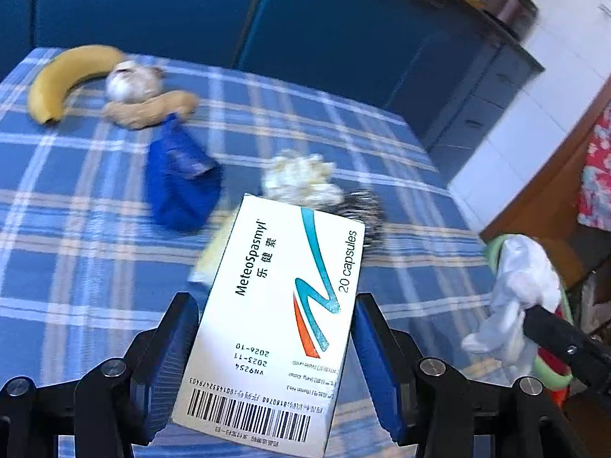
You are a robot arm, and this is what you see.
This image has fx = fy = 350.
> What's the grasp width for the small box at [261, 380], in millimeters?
48 millimeters.
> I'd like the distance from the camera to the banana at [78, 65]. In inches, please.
11.2 inches.
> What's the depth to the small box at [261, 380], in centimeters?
9.7 centimeters.
